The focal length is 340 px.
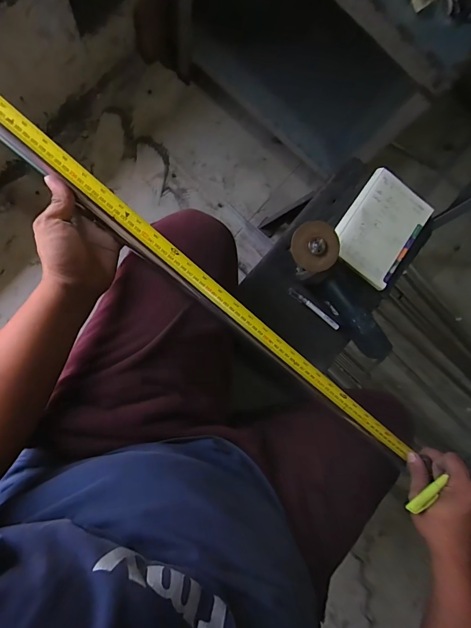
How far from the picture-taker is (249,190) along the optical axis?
1106 millimetres

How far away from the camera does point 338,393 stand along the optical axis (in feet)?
1.559

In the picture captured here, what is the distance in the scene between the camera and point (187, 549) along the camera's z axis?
0.280m

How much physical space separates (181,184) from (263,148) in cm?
28.2

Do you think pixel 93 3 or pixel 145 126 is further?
pixel 145 126

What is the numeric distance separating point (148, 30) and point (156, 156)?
1.065 ft

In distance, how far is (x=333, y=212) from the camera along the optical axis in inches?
28.81

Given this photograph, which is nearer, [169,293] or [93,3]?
[169,293]

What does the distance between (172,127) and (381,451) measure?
106.3 cm

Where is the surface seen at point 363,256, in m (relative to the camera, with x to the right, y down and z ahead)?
(0.257, -0.113, 0.701)

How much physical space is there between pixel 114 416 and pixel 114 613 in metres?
0.237

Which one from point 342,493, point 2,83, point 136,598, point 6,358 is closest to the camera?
point 136,598

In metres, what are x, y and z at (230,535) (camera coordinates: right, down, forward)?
(-0.005, 0.211, 0.310)

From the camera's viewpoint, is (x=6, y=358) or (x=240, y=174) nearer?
(x=6, y=358)

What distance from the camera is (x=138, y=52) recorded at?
3.388 ft

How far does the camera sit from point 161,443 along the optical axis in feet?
1.363

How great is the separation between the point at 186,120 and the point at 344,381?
95.9cm

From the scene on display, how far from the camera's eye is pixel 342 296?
650mm

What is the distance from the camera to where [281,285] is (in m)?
0.690

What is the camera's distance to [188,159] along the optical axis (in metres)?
1.085

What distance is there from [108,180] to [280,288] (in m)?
0.683

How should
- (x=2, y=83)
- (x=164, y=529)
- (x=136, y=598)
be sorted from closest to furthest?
(x=136, y=598), (x=164, y=529), (x=2, y=83)

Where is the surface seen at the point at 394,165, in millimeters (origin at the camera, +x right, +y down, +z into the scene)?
(542, -504, 1210)
